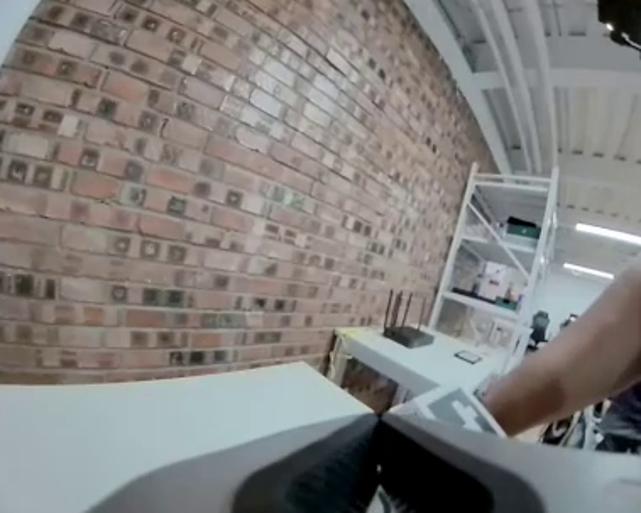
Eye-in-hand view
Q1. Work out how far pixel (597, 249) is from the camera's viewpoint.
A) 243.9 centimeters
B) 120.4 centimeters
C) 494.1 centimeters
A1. A

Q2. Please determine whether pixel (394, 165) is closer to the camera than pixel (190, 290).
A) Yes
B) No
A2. B

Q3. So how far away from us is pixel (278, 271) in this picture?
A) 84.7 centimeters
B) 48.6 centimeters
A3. A

